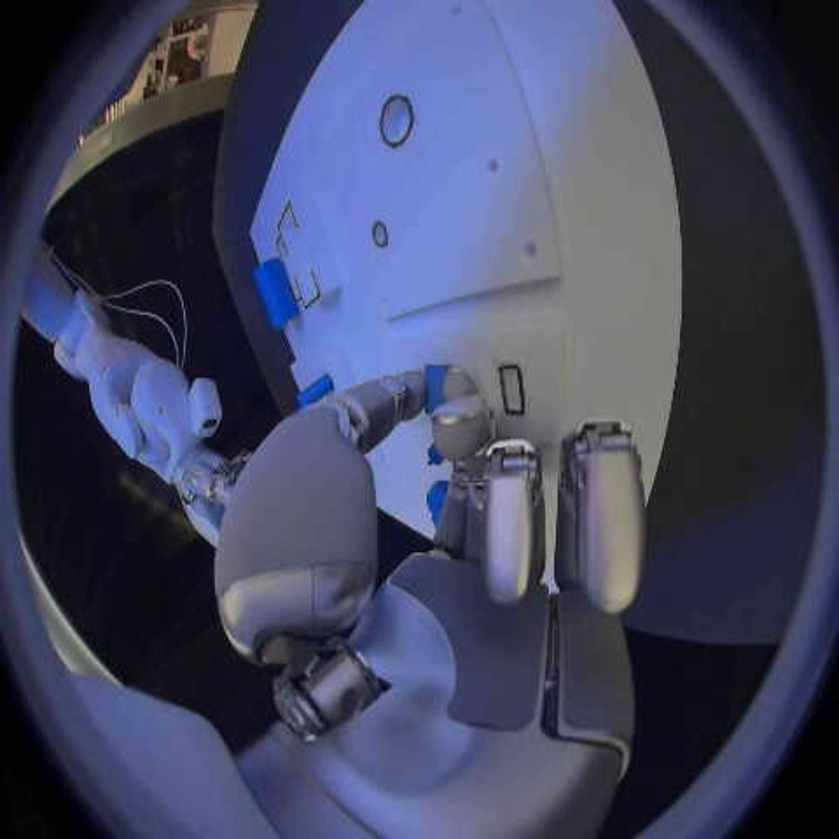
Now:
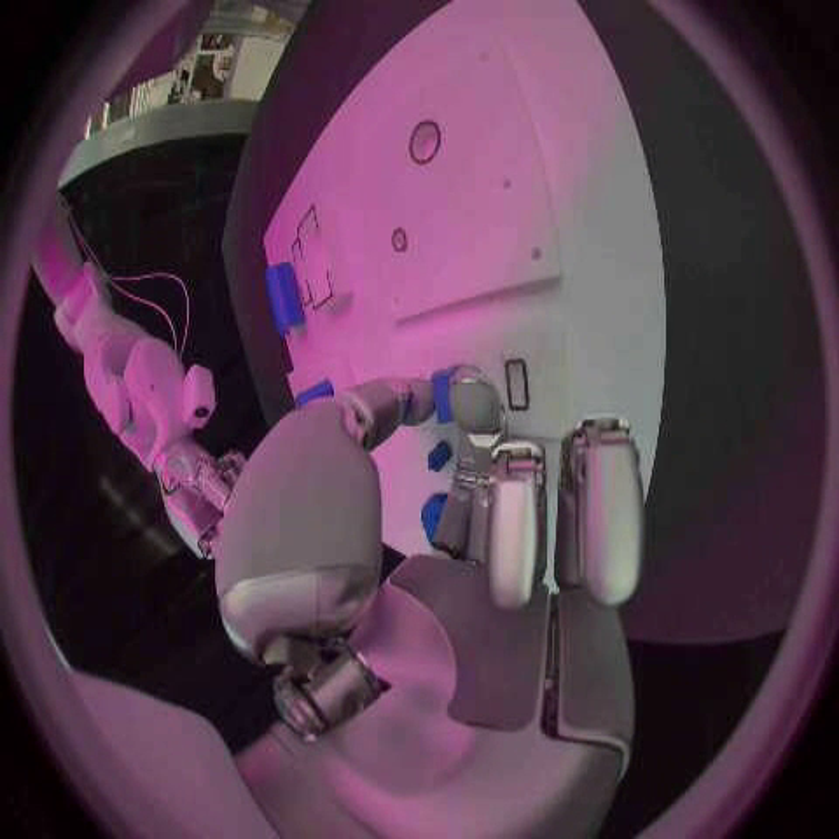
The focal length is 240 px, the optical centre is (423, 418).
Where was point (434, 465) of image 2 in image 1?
[434, 458]
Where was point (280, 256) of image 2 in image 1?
[266, 253]
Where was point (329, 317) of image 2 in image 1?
[322, 313]
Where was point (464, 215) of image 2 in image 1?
[447, 205]
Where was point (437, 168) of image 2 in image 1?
[412, 151]
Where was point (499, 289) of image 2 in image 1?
[490, 288]
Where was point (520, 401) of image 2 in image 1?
[515, 405]
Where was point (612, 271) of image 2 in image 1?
[620, 267]
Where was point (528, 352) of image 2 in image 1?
[525, 351]
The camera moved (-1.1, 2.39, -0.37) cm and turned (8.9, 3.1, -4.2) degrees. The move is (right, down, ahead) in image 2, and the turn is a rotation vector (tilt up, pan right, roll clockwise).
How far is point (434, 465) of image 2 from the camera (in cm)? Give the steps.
In image 1: (434, 458)
Lens distortion: too large to triangulate
Estimated depth ≈ 17.5 cm
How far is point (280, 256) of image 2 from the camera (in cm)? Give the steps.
In image 1: (266, 253)
Lens distortion: too large to triangulate
Estimated depth ≈ 24.9 cm
